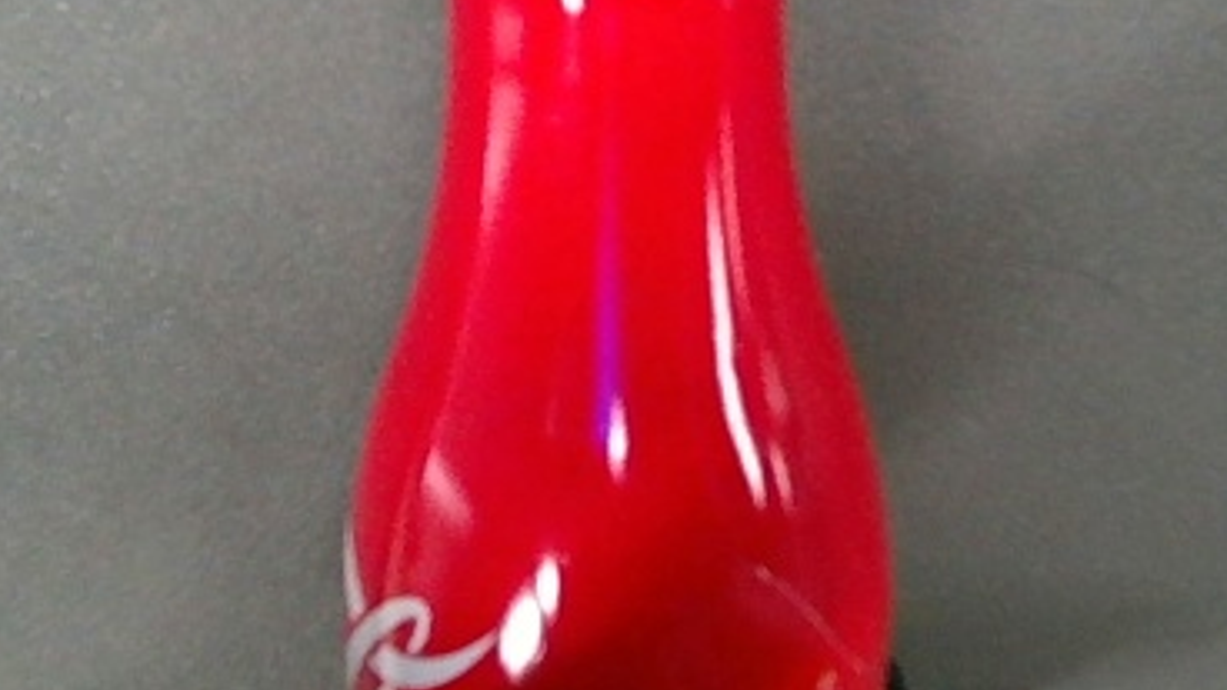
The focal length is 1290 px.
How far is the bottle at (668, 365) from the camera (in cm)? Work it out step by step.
True size ≈ 3.9 cm
Edges: (391, 365), (845, 365)
Size in the image = 845 - 391 = 454 px
Distance = focal length · true size / size in the image = 1290 · 3.9 / 454 = 11.1 cm
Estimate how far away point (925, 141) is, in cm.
13.8
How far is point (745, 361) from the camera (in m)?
0.105
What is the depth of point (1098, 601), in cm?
15.7
